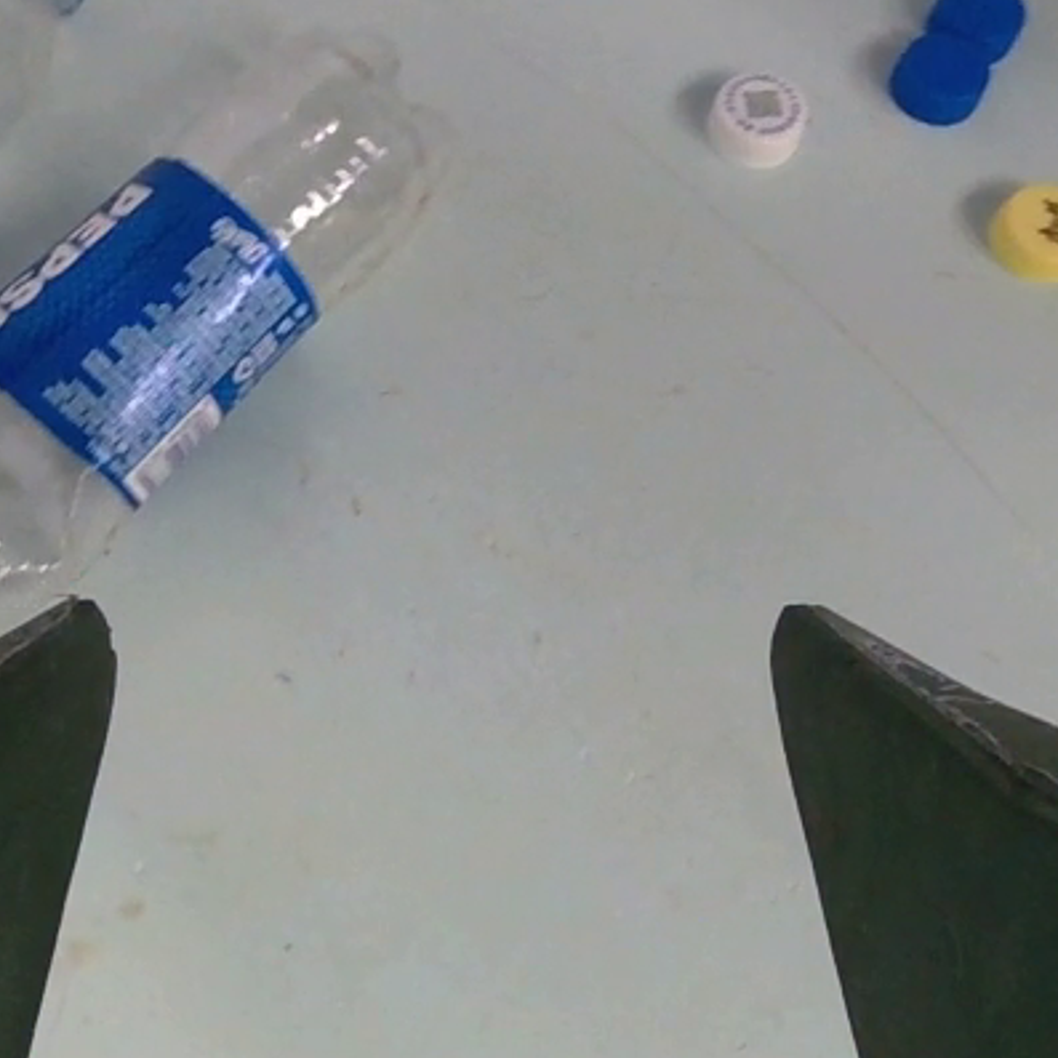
Query: If the image were flipped horizontally, which would be further left, the yellow cap @ (1043, 227) or the white cap @ (760, 115)?
Result: the yellow cap
Query: Name the side of the white cap @ (760, 115) where the blue cap @ (939, 75) isn't, right or left.
Result: left
Query: Hit the blue cap @ (939, 75) sideways toward the nearest side edge of the frame. Which way is that, left or right?
Result: right
